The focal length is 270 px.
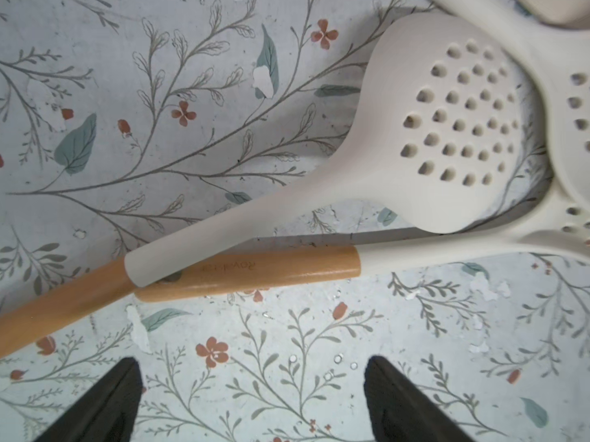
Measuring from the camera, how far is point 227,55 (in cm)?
14.1

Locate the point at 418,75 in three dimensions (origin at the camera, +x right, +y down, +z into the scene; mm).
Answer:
(53, -60, 127)

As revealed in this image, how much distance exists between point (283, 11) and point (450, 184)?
0.384ft

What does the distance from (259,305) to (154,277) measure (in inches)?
2.58

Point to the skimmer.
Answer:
[227, 228]

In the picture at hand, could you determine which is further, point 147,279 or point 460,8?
point 460,8

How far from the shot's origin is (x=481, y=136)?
0.14 meters

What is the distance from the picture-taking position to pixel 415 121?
0.13m

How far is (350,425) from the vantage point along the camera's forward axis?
0.613 ft

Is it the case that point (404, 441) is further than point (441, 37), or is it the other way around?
point (441, 37)

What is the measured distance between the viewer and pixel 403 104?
4.88 inches

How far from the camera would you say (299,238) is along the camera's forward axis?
162 mm

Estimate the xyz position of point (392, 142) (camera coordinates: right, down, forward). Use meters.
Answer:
(0.040, -0.032, 0.122)

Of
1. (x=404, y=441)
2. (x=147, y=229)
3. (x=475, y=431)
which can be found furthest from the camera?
(x=475, y=431)

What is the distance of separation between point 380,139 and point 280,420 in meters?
0.17

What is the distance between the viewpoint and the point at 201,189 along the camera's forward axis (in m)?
0.15

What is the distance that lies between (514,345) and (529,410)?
47mm

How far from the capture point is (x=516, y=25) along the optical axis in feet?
0.54
